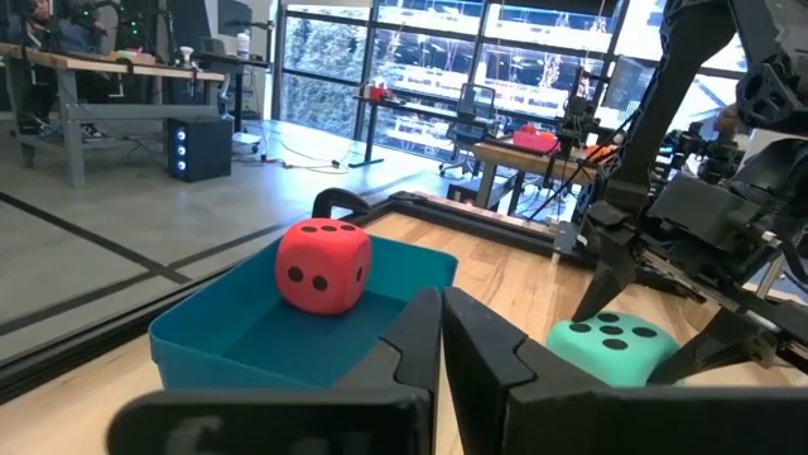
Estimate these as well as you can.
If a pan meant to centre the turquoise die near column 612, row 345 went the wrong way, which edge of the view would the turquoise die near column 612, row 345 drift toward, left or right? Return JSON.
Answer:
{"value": "right"}
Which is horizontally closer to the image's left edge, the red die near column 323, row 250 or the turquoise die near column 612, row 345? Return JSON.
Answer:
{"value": "the red die"}
